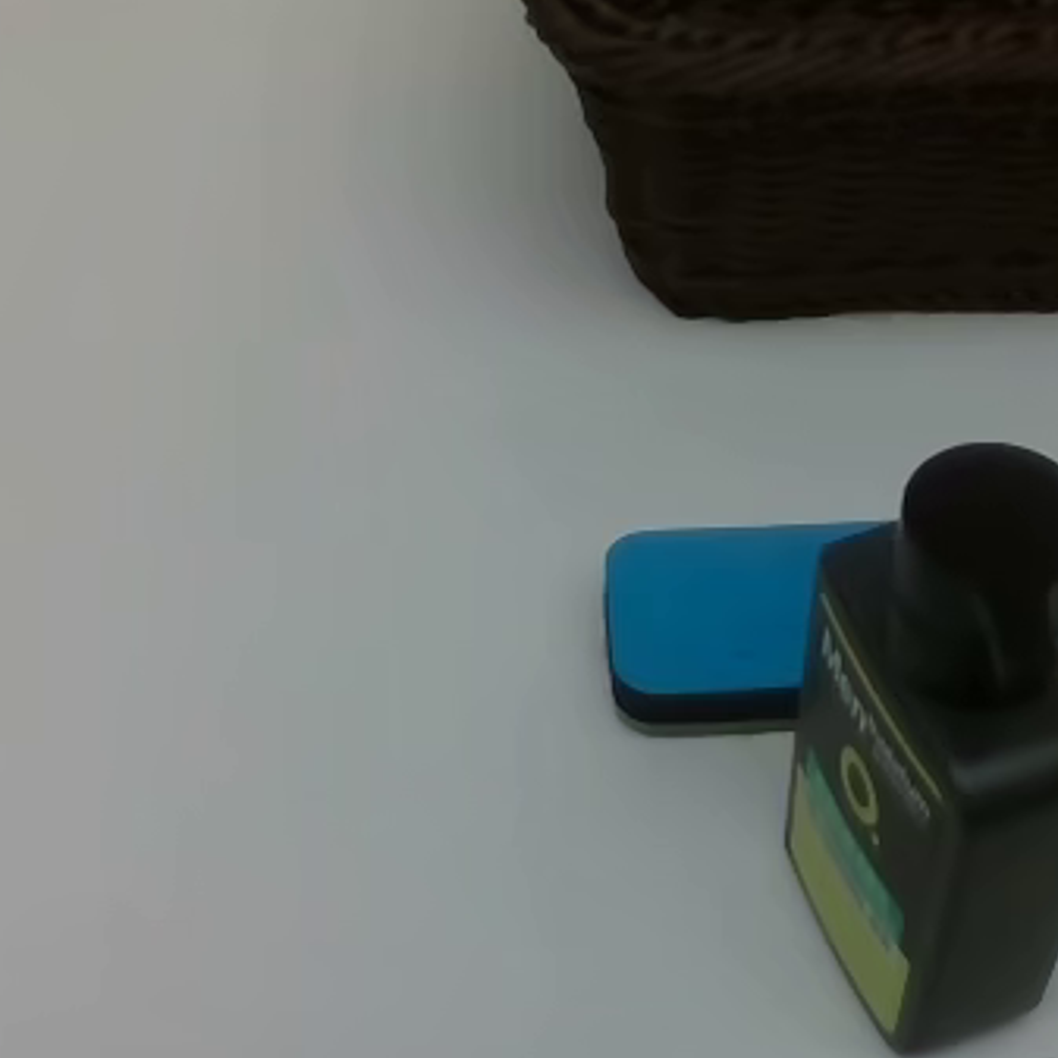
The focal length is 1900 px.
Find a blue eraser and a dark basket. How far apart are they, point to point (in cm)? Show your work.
Blue eraser: at (707, 607), depth ≈ 44.7 cm
Dark basket: at (846, 127), depth ≈ 45.6 cm
Gap in the image plane ≈ 12.0 cm
Depth gap = 45.6 - 44.7 = 0.9 cm
Straight-line distance = √(gap in the image plane² + depth gap²) = √(12.0² + 0.9²) = 12.0 cm
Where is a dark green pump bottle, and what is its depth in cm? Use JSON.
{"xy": [959, 748], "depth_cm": 32.4}
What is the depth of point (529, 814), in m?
0.431
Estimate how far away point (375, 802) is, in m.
0.430
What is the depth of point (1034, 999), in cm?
39.8
